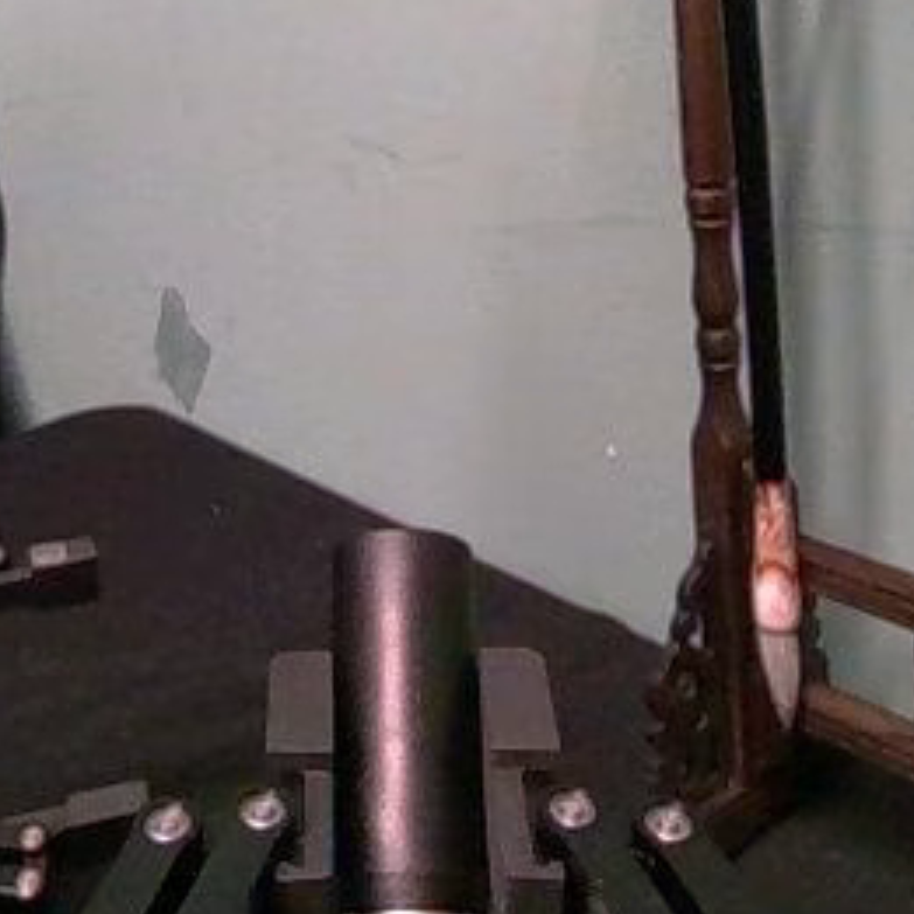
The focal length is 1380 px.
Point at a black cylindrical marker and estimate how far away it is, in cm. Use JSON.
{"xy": [414, 691], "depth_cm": 14.7}
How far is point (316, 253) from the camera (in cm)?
65.0
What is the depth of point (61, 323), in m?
0.928
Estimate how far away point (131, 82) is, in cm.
74.6
